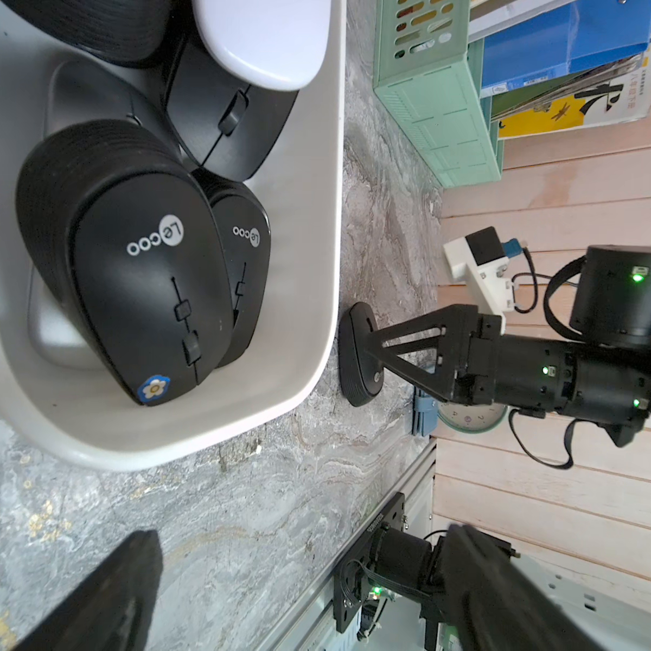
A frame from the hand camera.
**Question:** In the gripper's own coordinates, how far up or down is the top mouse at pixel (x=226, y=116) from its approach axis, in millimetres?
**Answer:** For the arm to point straight at the top mouse at pixel (x=226, y=116), its up/down shift in the end effector's frame is 95 millimetres up.

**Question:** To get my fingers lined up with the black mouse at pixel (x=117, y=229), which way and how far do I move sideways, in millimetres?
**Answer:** 54 millimetres left to line up with the black mouse at pixel (x=117, y=229).

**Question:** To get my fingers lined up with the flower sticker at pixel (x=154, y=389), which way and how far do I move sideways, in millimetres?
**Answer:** 57 millimetres left to line up with the flower sticker at pixel (x=154, y=389).

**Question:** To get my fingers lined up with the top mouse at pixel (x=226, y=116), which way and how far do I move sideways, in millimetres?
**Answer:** 32 millimetres left to line up with the top mouse at pixel (x=226, y=116).

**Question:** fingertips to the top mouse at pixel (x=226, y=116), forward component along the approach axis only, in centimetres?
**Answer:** I'd say 11.6 centimetres.

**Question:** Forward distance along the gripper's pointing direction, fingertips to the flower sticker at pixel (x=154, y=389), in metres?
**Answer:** 0.055 metres more.

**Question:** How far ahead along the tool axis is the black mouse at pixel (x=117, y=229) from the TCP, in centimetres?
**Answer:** Around 4.6 centimetres forward.

